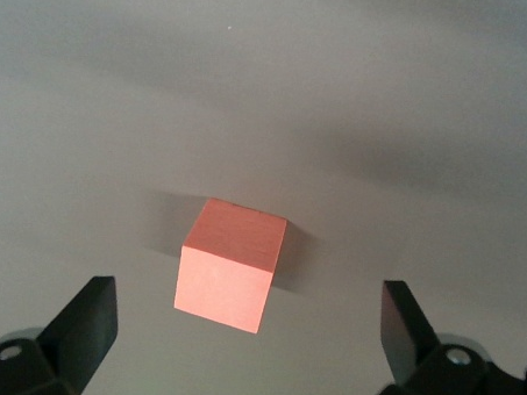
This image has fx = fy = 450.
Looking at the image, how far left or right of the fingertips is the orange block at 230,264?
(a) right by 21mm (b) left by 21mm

b

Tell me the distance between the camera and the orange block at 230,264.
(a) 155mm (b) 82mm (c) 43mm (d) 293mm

d

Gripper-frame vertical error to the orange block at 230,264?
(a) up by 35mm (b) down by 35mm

b

